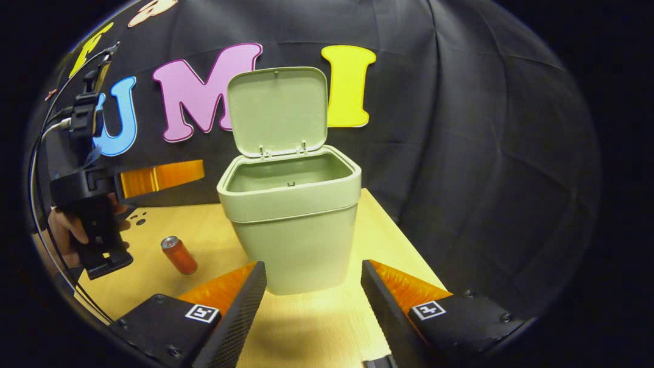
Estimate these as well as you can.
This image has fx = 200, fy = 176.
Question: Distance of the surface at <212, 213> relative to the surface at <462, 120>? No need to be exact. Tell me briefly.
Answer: About 40 inches.

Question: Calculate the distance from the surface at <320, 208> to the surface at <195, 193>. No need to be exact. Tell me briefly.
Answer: ~26 inches

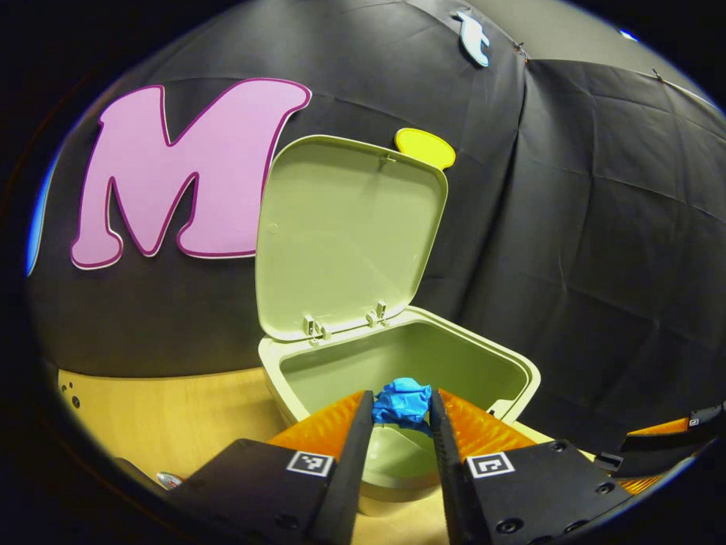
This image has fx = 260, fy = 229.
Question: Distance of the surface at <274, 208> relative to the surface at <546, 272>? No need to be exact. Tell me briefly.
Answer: About 27 inches.

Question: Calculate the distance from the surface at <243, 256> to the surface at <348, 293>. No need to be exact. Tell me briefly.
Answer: ~8 inches

